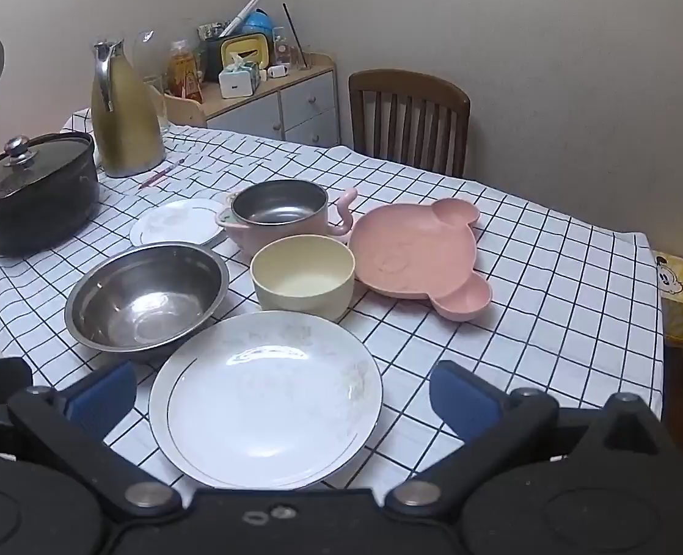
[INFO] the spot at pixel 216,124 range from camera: 110.1 cm
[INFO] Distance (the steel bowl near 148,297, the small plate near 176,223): 18.7 cm
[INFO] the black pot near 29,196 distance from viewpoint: 56.7 cm
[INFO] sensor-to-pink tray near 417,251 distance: 60.4 cm
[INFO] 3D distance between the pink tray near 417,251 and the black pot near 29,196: 58.2 cm
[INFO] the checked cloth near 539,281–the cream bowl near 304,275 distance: 30.2 cm
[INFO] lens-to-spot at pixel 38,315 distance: 51.2 cm
